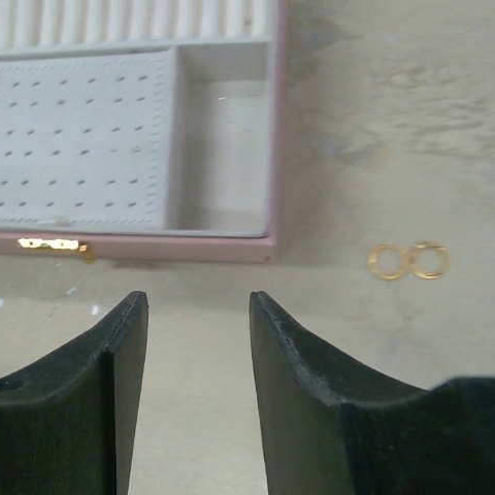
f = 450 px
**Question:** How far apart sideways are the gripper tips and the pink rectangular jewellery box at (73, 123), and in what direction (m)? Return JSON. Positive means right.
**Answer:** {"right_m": -0.066}

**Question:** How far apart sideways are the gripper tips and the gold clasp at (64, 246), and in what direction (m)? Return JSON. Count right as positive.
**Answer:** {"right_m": -0.069}

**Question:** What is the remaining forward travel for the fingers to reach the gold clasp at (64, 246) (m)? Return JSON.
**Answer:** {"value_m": 0.064}

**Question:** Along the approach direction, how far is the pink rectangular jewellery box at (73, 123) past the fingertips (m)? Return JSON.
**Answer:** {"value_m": 0.121}

